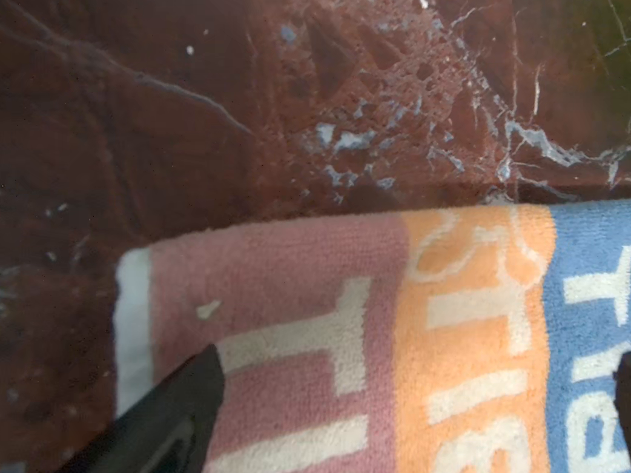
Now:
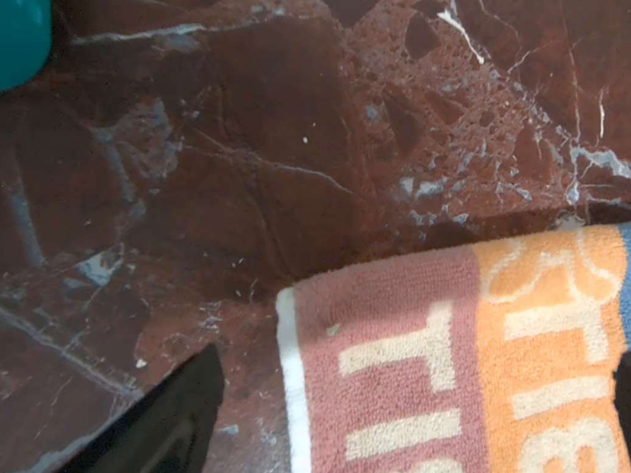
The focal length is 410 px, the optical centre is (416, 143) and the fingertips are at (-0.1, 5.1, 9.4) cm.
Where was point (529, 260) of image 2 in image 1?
[463, 233]
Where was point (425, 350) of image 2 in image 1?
[331, 342]
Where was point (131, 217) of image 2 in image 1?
out of view
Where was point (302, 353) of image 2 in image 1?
[154, 344]
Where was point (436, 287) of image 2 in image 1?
[355, 259]
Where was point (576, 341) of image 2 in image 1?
[500, 329]
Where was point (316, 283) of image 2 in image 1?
[188, 244]
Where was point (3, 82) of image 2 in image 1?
out of view
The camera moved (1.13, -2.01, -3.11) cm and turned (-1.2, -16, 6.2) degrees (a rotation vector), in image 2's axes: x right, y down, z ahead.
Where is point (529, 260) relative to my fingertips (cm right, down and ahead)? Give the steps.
Same point in image 1: (463, 233)
Lens distortion: small
With the camera's turn undone = (463, 233) rotated by (1.2, 16, -6.2) degrees = (596, 218)
Shift in x = 596 − 529 = 67 px
Pixels from centre = 596 − 416 = 180 px
Depth = (focal length × move right − pixels from centre × move ahead) / shift = (410 × 1.13 − 180 × (-3.11)) / 67 = (463.3 − (-559.8)) / 67 = 1023.1 / 67 = 15.3 cm
Right of the camera ≈ 4.2 cm
Down from the camera ≈ 4.0 cm
Offset = (right, down, depth) − fingertips = (4.2, 4.0, 15.3) − (-0.1, 5.1, 9.4) = (4.3, -1.1, 5.9) cm
Between the fingers? no
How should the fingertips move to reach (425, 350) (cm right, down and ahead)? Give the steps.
Same point in image 1: (331, 342)
Lens distortion: small
With the camera's turn undone = (331, 342) rotated by (1.2, 16, -6.2) degrees = (468, 331)
Shift in x = 468 − 425 = 43 px
Pixels from centre = 468 − 416 = 52 px
Depth = (focal length × move right − pixels from centre × move ahead) / shift = (410 × 1.13 − 52 × (-3.11)) / 43 = (463.3 − (-161.72)) / 43 = 625.02 / 43 = 14.5 cm
Right of the camera ≈ 0.3 cm
Down from the camera ≈ 6.9 cm
Offset = (right, down, depth) − fingertips = (0.3, 6.9, 14.5) − (-0.1, 5.1, 9.4) = (0.4, 1.8, 5.1) cm
Between the fingers? no
